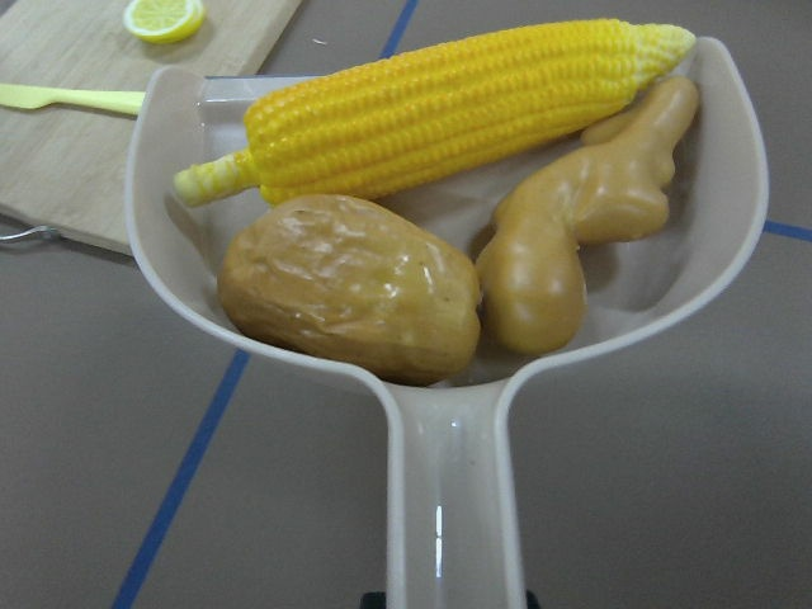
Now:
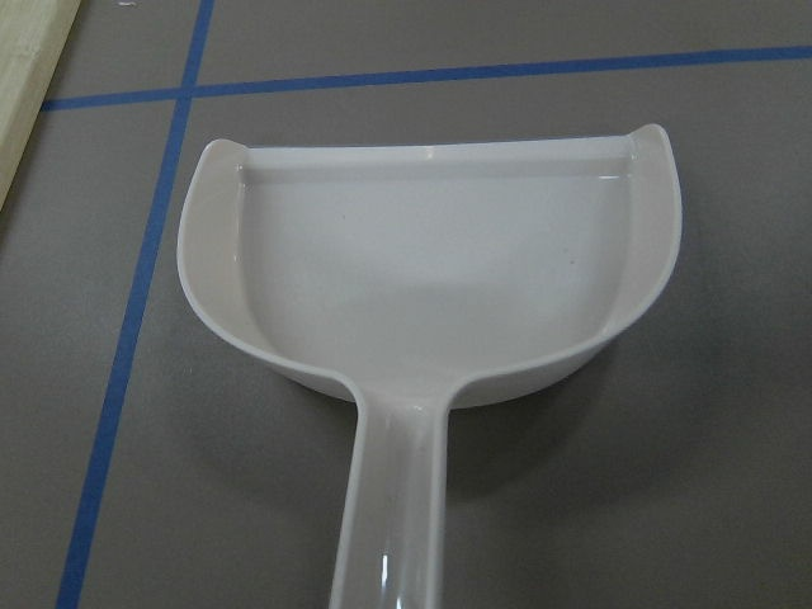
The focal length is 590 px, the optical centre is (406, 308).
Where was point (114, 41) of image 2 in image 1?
[282, 73]
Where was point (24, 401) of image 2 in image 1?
[143, 349]
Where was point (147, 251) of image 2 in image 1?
hidden
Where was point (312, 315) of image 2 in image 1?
hidden
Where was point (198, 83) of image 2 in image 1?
hidden
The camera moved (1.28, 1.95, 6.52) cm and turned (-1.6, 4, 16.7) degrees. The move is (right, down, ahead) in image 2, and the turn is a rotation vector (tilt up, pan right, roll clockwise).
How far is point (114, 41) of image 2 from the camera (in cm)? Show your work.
Same point in image 1: (282, 73)
Lens distortion: small
With the camera's turn undone = (282, 73) rotated by (1.6, -4, -16.7) degrees = (170, 102)
Shift in y = 102 - 41 = 61 px
Pixels from centre = 102 - 308 = -206 px
Depth = (focal length × move down - pixels from centre × move ahead) / shift = (590 × 1.95 - (-206) × 6.52) / 61 = (1150.5 - (-1343.12)) / 61 = 2493.62 / 61 = 40.9 cm
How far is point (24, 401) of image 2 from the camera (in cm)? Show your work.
Same point in image 1: (143, 349)
Lens distortion: small
With the camera's turn undone = (143, 349) rotated by (1.6, -4, -16.7) degrees = (115, 416)
Shift in x = 115 - 24 = 91 px
Pixels from centre = 115 - 406 = -291 px
Depth = (focal length × move right - pixels from centre × move ahead) / shift = (590 × 1.28 - (-291) × 6.52) / 91 = (755.2 - (-1897.32)) / 91 = 2652.52 / 91 = 29.1 cm
